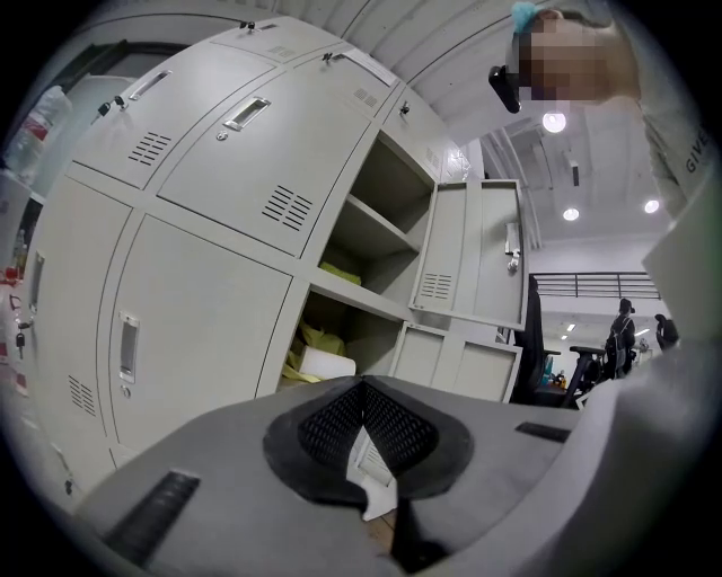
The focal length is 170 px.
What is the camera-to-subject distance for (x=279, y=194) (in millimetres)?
246

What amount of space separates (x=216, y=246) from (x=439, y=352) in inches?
17.77

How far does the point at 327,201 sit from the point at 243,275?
19.5 centimetres

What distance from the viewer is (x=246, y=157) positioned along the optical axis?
0.690 ft

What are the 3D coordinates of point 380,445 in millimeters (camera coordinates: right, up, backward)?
(12, -95, -81)

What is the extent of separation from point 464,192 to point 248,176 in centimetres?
55.1

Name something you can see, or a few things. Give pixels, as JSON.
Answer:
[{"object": "closed column", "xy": [191, 328]}]

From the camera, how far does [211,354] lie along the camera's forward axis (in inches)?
7.69

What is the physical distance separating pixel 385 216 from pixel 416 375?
67.2cm

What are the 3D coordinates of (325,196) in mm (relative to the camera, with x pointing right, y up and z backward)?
(-66, 172, -289)

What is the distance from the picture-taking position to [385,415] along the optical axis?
83mm

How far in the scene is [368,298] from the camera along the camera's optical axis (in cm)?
34.1

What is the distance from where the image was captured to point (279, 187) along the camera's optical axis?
0.245 meters

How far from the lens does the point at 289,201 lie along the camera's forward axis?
10.06 inches

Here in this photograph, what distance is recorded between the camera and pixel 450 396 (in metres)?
0.075

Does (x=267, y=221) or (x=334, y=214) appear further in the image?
(x=334, y=214)

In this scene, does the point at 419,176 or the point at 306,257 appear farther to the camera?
the point at 419,176

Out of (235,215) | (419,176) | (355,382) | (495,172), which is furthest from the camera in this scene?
(495,172)
